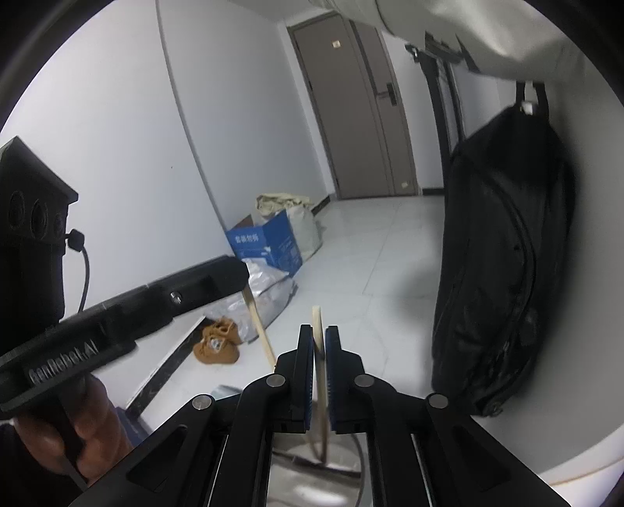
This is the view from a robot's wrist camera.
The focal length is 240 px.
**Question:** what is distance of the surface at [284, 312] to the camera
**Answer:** Its depth is about 117.0 centimeters.

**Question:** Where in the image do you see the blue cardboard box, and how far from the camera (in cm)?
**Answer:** [269, 244], 122.3 centimeters

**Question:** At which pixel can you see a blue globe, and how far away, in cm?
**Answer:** I can't see the blue globe here.

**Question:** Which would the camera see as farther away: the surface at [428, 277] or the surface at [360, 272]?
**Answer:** It would be the surface at [360, 272].

